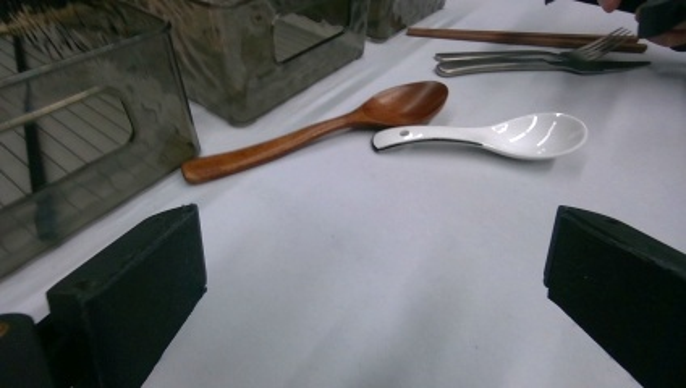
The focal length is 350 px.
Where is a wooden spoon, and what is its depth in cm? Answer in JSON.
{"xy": [406, 105], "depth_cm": 23.8}
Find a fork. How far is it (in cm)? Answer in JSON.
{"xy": [591, 52], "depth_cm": 34.0}
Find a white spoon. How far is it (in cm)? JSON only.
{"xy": [536, 136], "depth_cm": 22.9}
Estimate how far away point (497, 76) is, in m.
0.305
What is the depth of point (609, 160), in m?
0.237
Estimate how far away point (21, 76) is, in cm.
12.2
